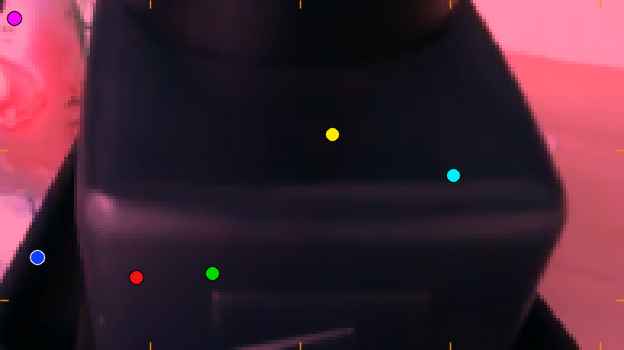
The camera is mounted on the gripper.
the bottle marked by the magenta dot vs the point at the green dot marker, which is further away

The bottle marked by the magenta dot

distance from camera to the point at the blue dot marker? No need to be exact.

3 inches

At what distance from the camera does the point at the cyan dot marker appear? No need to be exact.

2 inches

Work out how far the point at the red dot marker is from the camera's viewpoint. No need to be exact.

2 inches

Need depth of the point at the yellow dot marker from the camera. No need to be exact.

2 inches

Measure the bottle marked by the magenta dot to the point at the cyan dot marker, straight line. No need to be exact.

17 inches

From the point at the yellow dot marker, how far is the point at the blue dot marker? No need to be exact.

2 inches

